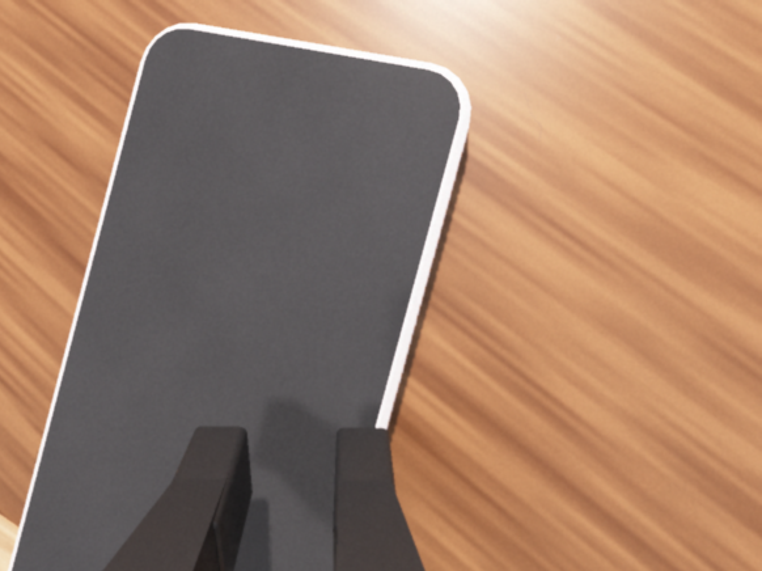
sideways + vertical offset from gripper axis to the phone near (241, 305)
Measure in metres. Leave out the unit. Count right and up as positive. [-0.013, 0.021]
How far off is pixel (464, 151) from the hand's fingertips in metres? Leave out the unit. 0.075
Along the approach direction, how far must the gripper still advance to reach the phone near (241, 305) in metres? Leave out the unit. 0.027
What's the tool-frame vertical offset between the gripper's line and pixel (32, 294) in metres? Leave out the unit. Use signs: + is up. 0.015
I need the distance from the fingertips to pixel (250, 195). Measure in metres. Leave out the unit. 0.057
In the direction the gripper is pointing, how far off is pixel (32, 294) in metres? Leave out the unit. 0.046
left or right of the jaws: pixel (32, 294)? left
